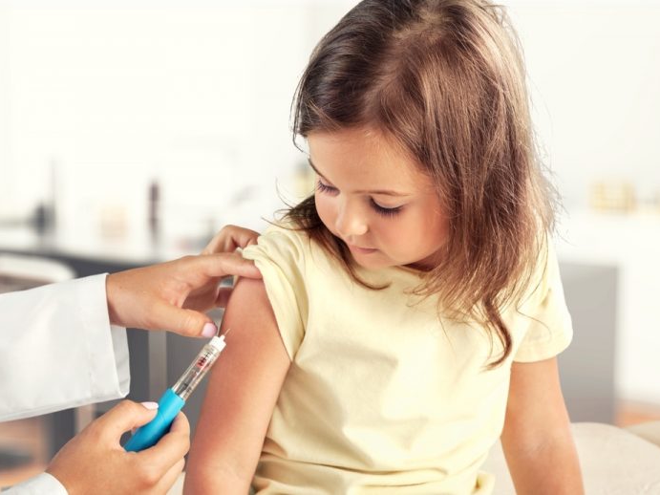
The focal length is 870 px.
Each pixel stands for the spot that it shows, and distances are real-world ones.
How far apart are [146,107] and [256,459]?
159 inches

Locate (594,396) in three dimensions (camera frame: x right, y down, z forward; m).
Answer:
(0.79, 0.44, 2.61)

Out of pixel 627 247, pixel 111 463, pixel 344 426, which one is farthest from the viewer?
pixel 627 247

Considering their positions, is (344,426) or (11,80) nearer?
(344,426)

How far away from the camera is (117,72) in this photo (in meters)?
4.66

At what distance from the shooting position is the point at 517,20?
4.25m

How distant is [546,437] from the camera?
118 centimetres

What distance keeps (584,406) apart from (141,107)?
123 inches

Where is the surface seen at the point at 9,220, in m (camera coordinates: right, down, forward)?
(-1.43, -0.12, 3.90)

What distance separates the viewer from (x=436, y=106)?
922mm

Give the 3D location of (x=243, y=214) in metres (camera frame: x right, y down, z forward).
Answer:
(-0.37, -0.14, 3.76)

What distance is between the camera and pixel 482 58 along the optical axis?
947 millimetres

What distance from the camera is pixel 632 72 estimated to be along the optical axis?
419cm

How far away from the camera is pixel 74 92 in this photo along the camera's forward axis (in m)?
4.53

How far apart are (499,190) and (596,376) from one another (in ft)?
5.93

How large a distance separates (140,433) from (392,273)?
13.9 inches

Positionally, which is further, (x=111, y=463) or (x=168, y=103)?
(x=168, y=103)

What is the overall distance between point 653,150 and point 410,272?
11.4 ft

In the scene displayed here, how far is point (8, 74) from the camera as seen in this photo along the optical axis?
4458 mm

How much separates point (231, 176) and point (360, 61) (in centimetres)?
438

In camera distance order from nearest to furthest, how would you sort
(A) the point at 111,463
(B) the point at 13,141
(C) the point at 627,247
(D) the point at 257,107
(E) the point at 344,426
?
(A) the point at 111,463 → (E) the point at 344,426 → (C) the point at 627,247 → (B) the point at 13,141 → (D) the point at 257,107

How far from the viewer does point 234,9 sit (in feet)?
17.1

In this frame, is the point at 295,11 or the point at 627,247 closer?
the point at 627,247
